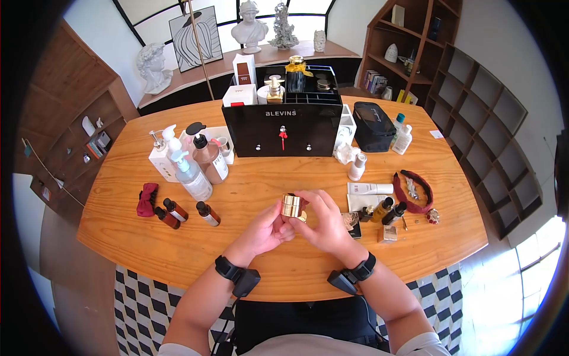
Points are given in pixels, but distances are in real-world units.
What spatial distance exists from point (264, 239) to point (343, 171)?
318mm

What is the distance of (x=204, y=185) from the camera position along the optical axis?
1.469 feet

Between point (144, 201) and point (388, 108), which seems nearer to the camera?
point (144, 201)

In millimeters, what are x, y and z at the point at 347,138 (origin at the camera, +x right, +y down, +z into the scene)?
(173, -118, 534)

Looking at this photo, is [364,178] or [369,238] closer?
[369,238]

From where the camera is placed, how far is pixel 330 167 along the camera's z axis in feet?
1.79

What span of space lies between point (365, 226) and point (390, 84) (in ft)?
7.61

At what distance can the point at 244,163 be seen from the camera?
0.56 meters

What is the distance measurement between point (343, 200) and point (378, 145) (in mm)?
250

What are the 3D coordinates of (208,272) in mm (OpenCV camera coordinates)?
(-171, 198, 312)

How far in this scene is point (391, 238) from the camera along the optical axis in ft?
1.23

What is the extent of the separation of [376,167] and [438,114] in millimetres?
2304

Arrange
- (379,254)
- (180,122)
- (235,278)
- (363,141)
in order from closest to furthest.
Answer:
(235,278), (379,254), (363,141), (180,122)

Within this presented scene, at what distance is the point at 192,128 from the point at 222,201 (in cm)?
21.4

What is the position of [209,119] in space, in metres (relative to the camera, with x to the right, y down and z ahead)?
(-0.318, -0.220, 0.629)

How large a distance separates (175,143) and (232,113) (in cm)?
32.5

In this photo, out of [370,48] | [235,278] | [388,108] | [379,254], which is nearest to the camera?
[235,278]

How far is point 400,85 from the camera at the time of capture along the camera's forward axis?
178.5cm

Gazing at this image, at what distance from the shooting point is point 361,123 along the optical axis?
0.55 meters

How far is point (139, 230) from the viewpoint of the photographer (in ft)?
1.32

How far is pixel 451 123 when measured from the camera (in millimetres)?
1617

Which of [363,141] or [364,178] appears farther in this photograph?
[363,141]

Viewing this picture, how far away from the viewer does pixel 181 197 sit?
1.603 ft
